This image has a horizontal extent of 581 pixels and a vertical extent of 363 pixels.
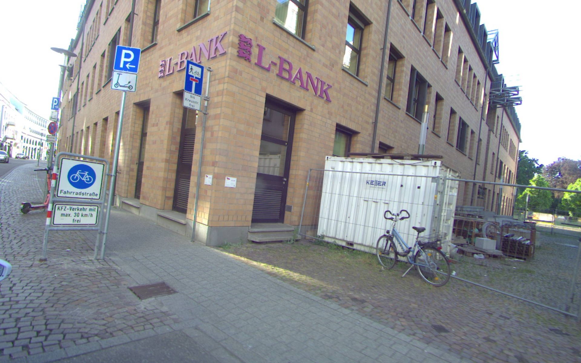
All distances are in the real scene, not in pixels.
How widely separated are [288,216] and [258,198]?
1170 millimetres

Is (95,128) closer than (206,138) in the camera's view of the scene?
No

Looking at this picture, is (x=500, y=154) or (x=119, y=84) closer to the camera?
(x=119, y=84)

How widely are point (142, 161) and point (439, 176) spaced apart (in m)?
9.41

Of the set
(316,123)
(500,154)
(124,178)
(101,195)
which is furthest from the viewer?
(500,154)

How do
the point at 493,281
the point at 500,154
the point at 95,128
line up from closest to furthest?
the point at 493,281 → the point at 95,128 → the point at 500,154

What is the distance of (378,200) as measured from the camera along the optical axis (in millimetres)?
7250

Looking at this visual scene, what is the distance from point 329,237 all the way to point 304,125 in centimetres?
307

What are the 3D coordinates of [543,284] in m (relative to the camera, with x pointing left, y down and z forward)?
(-5.54, 2.02, 6.57)

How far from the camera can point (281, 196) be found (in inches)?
332

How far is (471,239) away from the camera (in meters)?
11.5

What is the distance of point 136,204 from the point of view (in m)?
9.56

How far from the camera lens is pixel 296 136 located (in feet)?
28.0

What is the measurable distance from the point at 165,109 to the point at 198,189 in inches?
125

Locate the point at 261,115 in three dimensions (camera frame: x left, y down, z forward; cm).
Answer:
(72, -172, 716)

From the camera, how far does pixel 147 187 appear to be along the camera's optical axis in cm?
902

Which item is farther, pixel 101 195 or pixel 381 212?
pixel 381 212

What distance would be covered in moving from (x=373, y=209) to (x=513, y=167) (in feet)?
159

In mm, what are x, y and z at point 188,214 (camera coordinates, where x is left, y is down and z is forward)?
(2493, 583, 7170)

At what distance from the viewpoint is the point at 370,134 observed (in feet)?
36.1

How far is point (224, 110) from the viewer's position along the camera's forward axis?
6.44m

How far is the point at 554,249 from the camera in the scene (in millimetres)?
13858

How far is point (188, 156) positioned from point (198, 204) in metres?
1.98
